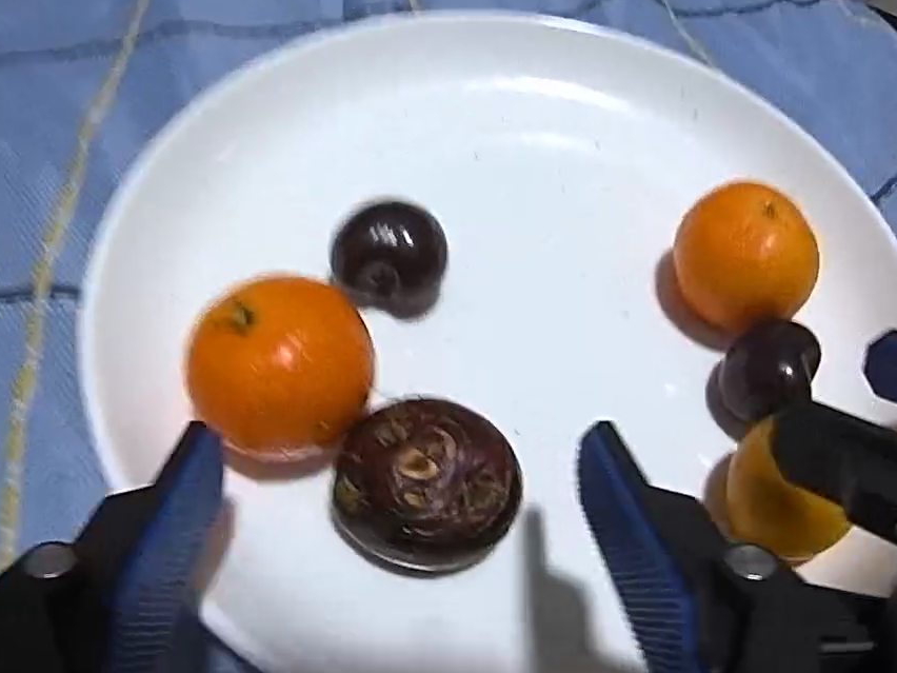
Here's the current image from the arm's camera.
The yellow-orange fruit @ (778, 503), compared to the dark purple mangosteen, appears on the right side in the image.
toward the yellow-orange fruit @ (778, 503), the camera-relative depth direction for the white plate @ (513, 125): closer
In the image, the white plate @ (513, 125) is, relative to the yellow-orange fruit @ (778, 503), on the left.
the on-screen vertical direction for getting the yellow-orange fruit @ (778, 503) to the white plate @ (513, 125) is up
Toward the dark purple mangosteen, the white plate @ (513, 125) must move in the image in this vertical direction: down.
